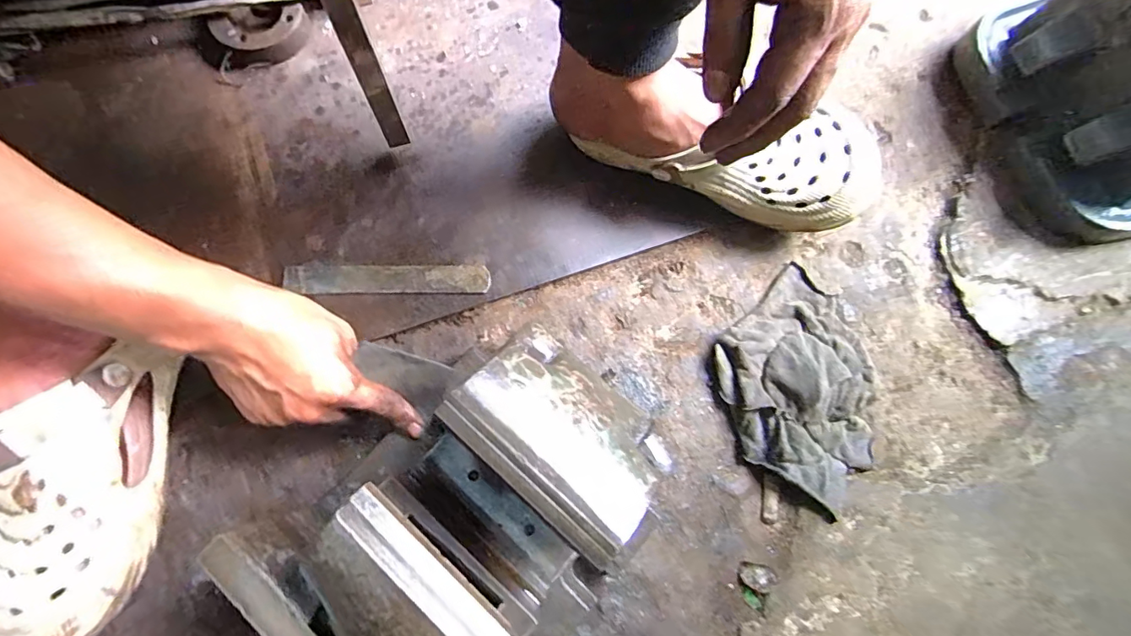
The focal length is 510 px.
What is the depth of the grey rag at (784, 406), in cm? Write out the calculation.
Opposite edges: (793, 262), (793, 484)
Actual span ~ 17.6 cm
Apparent span = 484 - 262 = 222 px
Distance from the camera = focal length * actual span / apparent span = 510 * 17.6 / 222 = 40.4 cm
